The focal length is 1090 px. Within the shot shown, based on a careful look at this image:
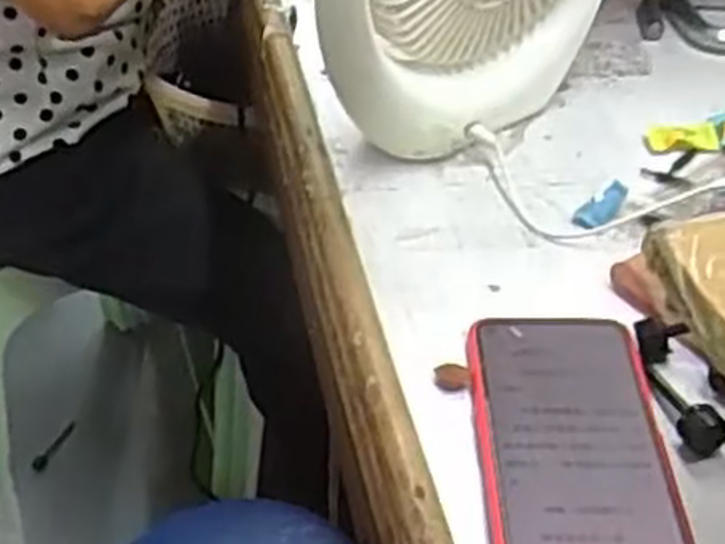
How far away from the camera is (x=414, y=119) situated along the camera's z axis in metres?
0.632

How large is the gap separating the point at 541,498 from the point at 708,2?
47.0cm

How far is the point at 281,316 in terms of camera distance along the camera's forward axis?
0.976 meters

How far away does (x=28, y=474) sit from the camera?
4.463ft

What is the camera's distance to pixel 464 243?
1.965 feet

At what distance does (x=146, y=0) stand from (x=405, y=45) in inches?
16.42

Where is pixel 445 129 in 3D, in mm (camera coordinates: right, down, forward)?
(46, -81, 630)

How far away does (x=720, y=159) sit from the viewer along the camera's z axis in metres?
0.647

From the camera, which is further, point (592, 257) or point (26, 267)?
point (26, 267)

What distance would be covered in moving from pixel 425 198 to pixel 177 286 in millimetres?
407

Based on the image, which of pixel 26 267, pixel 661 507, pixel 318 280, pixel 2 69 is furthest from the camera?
pixel 26 267

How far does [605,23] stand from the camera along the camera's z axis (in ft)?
2.522

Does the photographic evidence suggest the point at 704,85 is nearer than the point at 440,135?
No

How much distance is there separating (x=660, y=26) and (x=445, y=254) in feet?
0.943

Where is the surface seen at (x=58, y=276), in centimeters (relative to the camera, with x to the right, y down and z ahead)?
(-27.7, 0.4, 97.8)

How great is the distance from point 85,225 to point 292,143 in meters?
0.343

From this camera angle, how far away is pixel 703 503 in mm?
475

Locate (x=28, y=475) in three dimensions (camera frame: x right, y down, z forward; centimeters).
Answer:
(-42.7, 26.0, 136.0)

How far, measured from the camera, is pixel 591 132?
67.9 cm

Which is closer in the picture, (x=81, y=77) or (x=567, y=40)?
(x=567, y=40)

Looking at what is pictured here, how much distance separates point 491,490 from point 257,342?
1.881ft

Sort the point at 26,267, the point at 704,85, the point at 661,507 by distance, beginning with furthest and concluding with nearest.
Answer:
the point at 26,267 → the point at 704,85 → the point at 661,507

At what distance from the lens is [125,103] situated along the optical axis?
0.962 metres
